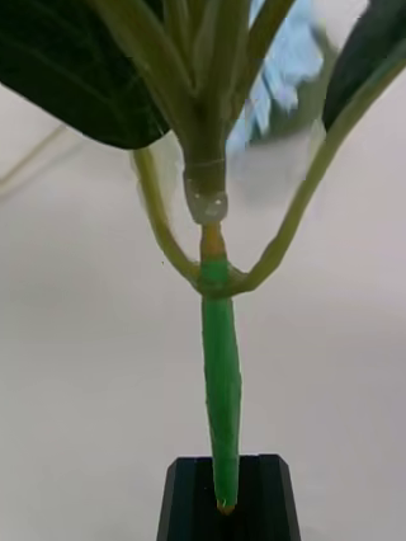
### Say the depth of the spot at (322, 126).
roughly 29.2 cm

### Which has the larger distance to the camera, the spot at (350, 387) or the spot at (67, 217)?
the spot at (67, 217)

### Say the depth of the spot at (72, 390).
roughly 33.8 cm

### Give me the range from the camera to the spot at (157, 230).
roughly 32.2 cm

